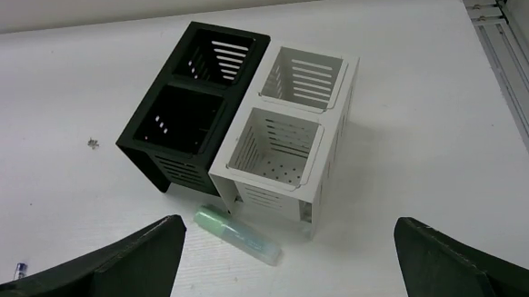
Looking down the gripper's axis, the fingertips are behind the green highlighter by six inches.
Horizontally, the green highlighter is offset from the gripper to the left.
